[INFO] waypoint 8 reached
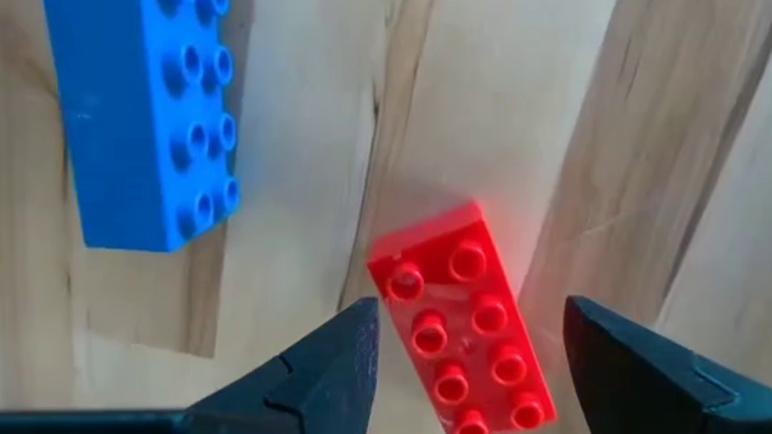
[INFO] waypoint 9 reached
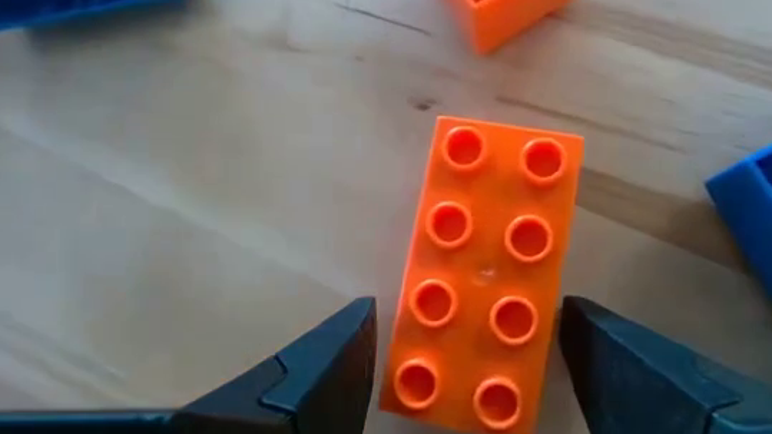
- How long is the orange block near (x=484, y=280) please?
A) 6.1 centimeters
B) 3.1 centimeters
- A
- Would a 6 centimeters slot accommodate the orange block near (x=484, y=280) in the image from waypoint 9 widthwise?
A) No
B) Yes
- B
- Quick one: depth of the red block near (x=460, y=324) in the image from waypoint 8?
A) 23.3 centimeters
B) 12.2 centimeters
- B
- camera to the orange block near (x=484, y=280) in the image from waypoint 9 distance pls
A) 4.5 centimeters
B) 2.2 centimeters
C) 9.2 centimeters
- C
